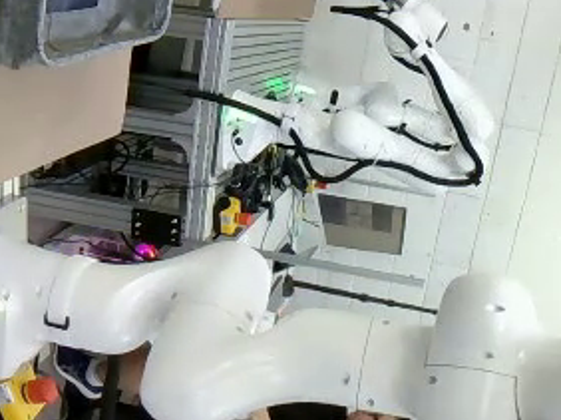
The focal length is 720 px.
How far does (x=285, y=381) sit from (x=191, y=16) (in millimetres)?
1290

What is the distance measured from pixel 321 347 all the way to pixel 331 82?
3145mm

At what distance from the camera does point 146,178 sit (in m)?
2.228

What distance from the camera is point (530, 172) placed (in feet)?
11.992

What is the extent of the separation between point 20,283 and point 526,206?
3285mm

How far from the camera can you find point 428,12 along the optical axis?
6.330ft

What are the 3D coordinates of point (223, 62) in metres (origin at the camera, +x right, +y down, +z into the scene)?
(-0.161, -0.399, 1.940)

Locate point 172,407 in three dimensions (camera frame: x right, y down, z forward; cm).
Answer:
(-12.2, 21.0, 75.9)

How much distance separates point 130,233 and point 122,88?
112.4 centimetres

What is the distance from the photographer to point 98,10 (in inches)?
32.20

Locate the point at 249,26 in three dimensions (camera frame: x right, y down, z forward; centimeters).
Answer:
(-10.1, -53.3, 207.3)

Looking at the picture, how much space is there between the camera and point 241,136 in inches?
81.74

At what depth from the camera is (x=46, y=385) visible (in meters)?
0.985

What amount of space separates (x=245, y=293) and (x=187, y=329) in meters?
0.117

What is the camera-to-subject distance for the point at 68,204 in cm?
206.1

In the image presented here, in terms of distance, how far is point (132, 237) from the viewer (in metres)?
2.055

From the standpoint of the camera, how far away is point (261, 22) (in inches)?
86.74
